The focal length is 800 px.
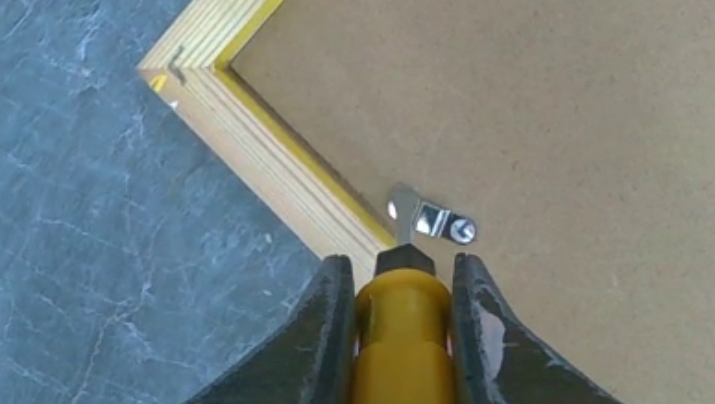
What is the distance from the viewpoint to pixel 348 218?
208 millimetres

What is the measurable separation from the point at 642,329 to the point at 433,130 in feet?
0.242

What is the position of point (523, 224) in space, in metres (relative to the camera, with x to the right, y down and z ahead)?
(0.043, 0.006, 0.204)

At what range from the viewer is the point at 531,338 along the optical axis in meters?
0.106

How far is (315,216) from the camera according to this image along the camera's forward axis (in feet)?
0.688

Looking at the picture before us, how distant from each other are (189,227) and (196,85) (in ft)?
0.153

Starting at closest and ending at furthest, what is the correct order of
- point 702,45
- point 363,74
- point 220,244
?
point 702,45 → point 363,74 → point 220,244

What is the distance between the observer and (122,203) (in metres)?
0.242

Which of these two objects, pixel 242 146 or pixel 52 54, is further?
pixel 52 54

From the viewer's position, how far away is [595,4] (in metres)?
0.192

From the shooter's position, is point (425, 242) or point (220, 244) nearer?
point (425, 242)

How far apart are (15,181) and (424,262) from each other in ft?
0.524

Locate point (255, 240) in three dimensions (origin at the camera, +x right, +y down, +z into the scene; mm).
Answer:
(-29, 11, 232)

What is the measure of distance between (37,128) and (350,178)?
10.0 cm

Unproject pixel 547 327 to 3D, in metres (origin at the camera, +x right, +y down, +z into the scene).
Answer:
(0.050, 0.033, 0.206)

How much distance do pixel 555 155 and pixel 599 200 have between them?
16mm

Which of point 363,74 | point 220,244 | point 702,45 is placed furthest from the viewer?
point 220,244

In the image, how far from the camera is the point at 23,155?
0.248 metres

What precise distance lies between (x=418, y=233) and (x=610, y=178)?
5.2 centimetres

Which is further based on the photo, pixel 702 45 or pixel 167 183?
pixel 167 183

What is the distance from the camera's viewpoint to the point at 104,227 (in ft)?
0.801

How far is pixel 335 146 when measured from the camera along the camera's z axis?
0.705ft

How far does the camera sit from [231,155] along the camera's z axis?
0.697ft
